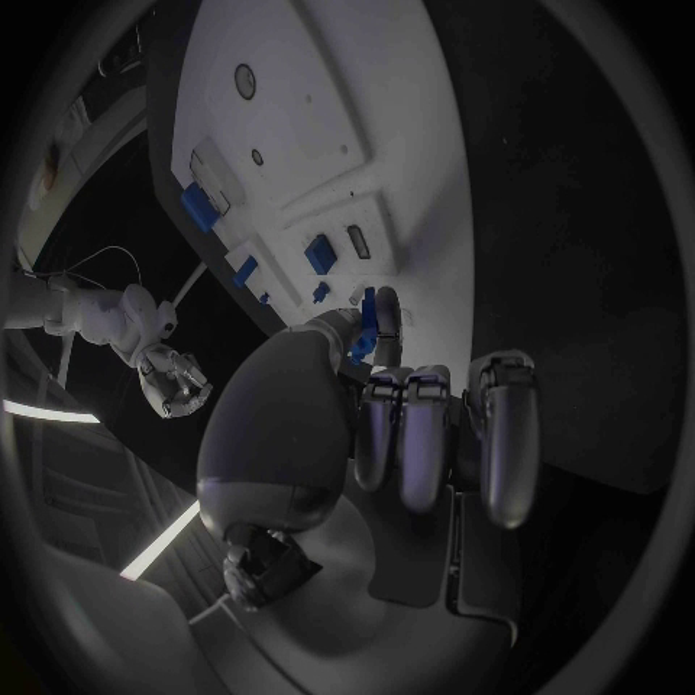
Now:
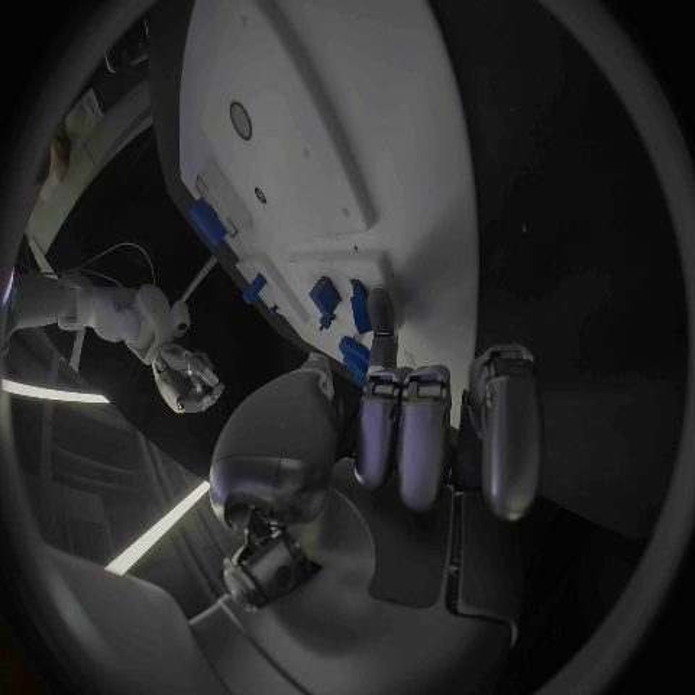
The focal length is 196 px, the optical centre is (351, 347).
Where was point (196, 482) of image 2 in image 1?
[188, 501]
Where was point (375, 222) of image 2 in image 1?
[372, 158]
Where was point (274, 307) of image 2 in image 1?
[264, 296]
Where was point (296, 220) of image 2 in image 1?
[292, 175]
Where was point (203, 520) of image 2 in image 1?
[198, 539]
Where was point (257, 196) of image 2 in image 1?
[253, 159]
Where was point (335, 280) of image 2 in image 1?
[331, 235]
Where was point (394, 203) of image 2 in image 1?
[389, 136]
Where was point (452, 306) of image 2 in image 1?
[450, 235]
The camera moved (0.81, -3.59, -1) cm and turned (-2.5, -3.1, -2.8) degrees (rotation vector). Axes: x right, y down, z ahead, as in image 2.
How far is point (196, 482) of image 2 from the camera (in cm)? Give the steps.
In image 1: (188, 501)
Lens distortion: too large to triangulate
Estimated depth: about 159.2 cm
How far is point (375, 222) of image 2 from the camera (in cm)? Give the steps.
In image 1: (372, 158)
Lens distortion: too large to triangulate
Estimated depth: about 10.0 cm
